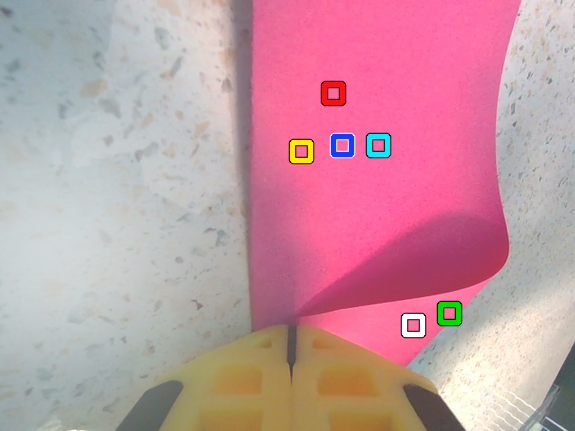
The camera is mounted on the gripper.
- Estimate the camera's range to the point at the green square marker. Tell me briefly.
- 15.2 cm or so.
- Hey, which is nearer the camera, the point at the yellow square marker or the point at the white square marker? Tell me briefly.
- I'd say the point at the yellow square marker.
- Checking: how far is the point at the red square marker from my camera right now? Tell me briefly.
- The point at the red square marker sits about 7.4 cm away.
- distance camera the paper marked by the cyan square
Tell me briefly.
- Roughly 8.8 cm.
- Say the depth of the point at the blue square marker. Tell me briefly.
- Somewhere near 8.1 cm.
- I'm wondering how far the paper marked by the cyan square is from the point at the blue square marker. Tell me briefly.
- Best guess: 1.2 cm.
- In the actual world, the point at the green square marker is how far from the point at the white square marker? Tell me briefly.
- Close to 2.8 cm.
